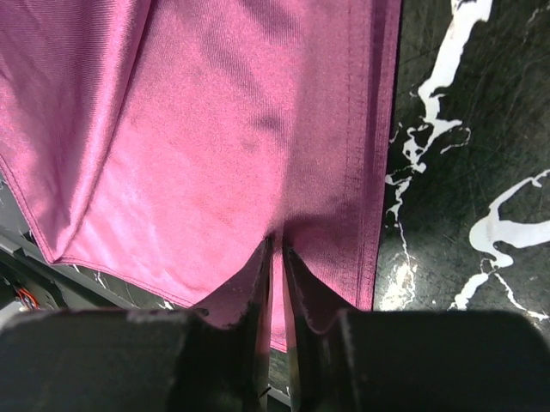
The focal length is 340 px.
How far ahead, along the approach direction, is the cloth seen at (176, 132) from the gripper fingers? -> The cloth seen at (176, 132) is 36 millimetres ahead.
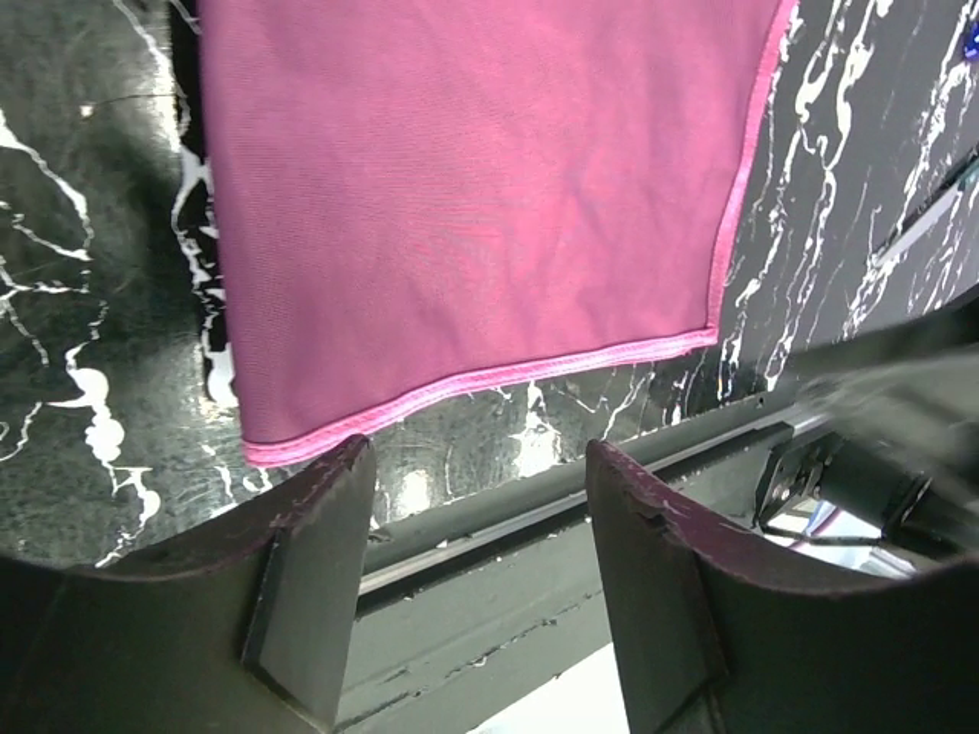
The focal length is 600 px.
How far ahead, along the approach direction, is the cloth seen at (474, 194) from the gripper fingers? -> The cloth seen at (474, 194) is 95 millimetres ahead.
